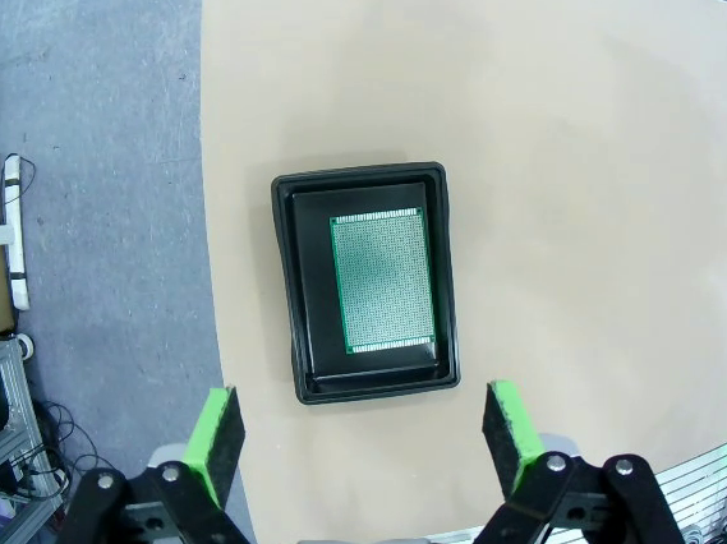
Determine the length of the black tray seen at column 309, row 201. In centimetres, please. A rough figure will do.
19
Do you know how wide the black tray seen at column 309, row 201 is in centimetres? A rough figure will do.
13
